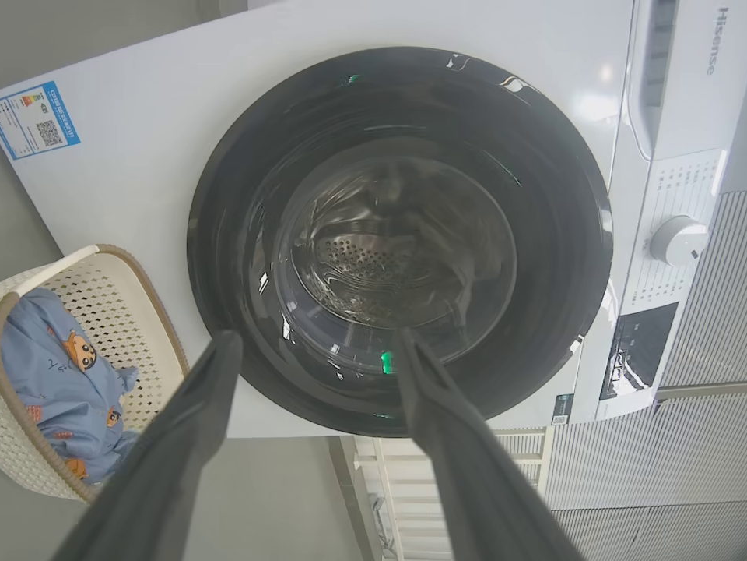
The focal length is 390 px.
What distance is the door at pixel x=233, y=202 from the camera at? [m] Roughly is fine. 0.41 m
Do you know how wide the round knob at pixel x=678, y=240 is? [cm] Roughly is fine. 5 cm
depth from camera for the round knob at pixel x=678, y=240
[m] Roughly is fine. 0.42 m
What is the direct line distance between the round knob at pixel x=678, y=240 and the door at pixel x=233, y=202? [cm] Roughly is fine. 49 cm
